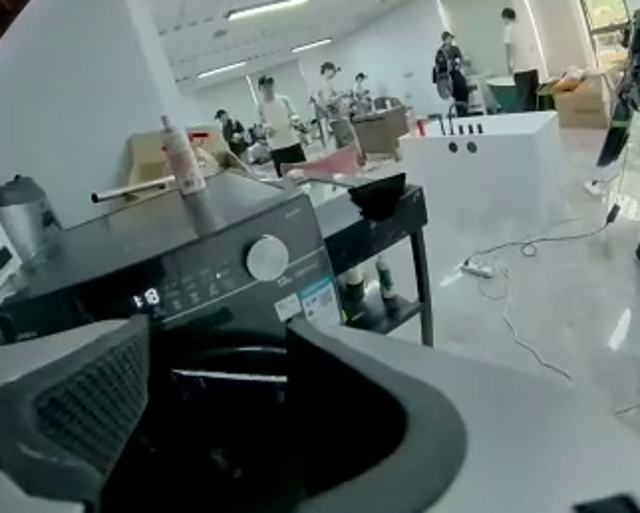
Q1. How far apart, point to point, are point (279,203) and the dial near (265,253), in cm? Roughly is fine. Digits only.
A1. 8

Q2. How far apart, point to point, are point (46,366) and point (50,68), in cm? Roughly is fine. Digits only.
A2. 196

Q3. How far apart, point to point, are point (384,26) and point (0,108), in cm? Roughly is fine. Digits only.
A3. 578

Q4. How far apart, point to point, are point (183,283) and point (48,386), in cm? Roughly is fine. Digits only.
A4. 36

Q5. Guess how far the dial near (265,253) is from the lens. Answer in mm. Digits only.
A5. 431

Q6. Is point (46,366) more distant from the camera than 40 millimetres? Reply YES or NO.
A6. YES.

